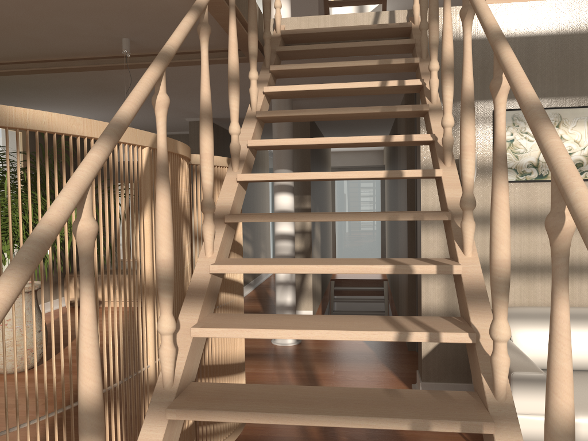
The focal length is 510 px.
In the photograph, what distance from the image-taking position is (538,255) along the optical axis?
3432mm

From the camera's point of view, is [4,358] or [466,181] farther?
[466,181]

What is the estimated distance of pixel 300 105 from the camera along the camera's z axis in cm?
532

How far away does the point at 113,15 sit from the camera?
9.51ft

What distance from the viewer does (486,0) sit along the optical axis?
11.8 ft

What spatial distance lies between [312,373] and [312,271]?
263 centimetres

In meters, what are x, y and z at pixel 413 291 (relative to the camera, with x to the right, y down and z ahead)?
(1.10, 0.65, 4.69)

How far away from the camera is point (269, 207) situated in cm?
981

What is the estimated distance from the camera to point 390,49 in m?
3.20

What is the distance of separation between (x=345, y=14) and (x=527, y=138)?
58.8 inches

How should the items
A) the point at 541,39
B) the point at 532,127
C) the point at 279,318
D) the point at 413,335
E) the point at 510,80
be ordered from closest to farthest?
the point at 532,127, the point at 510,80, the point at 413,335, the point at 279,318, the point at 541,39

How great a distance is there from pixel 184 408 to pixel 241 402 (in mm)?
157

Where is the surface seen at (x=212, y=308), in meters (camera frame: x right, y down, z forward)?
(-0.29, 0.32, 1.82)

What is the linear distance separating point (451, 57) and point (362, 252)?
853cm

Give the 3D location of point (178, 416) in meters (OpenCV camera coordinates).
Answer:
(-0.31, 0.53, 1.38)

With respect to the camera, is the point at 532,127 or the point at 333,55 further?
the point at 333,55

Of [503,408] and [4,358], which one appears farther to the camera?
[503,408]

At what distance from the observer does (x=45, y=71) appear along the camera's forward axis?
3.80m

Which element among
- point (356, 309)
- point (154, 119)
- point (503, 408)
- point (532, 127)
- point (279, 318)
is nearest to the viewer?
point (532, 127)

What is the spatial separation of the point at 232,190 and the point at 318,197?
4707mm

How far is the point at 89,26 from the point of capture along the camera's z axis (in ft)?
10.1

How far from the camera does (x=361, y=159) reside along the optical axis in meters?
10.4

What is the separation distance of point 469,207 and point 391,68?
1.53 meters
